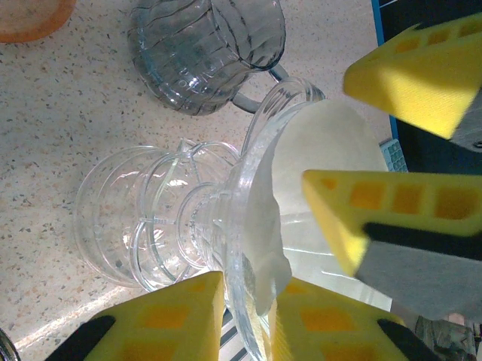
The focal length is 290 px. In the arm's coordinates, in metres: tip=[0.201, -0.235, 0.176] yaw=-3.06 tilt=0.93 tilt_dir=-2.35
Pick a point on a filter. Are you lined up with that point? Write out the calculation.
Filter: pixel (324, 151)
Spot straight below the gripper: (84, 240)
Error right in the image: about 0.052 m
Error up in the image: about 0.051 m
Image right, in the arm's axes = (cos(yaw), sin(yaw)) = (cos(-3.06), sin(-3.06)) = (-0.997, -0.082)
Image up, in the arm's axes = (-sin(yaw), cos(yaw)) = (0.082, -0.997)
Move = error right * image right + error up * image up = 0.052 * (-0.997, -0.082) + 0.051 * (0.082, -0.997) = (-0.048, -0.055) m
New position = tip + move = (0.201, -0.235) + (-0.048, -0.055) = (0.153, -0.290) m
Length of the move = sqrt((-0.048)^2 + (-0.055)^2) = 0.073 m
Lined up (within 0.02 m)? 0.073 >= 0.02, so no
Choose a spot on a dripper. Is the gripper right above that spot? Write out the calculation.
Dripper: pixel (188, 210)
Spot straight below the gripper: (84, 240)
Error right in the image: about 0.085 m
Error up in the image: about 0.020 m
Image right, in the arm's axes = (cos(yaw), sin(yaw)) = (cos(-3.06), sin(-3.06)) = (-0.997, -0.082)
Image up, in the arm's axes = (-sin(yaw), cos(yaw)) = (0.082, -0.997)
Move = error right * image right + error up * image up = 0.085 * (-0.997, -0.082) + 0.020 * (0.082, -0.997) = (-0.083, -0.027) m
New position = tip + move = (0.201, -0.235) + (-0.083, -0.027) = (0.118, -0.262) m
Length of the move = sqrt((-0.083)^2 + (-0.027)^2) = 0.087 m
Lined up (within 0.02 m)? 0.087 >= 0.02, so no
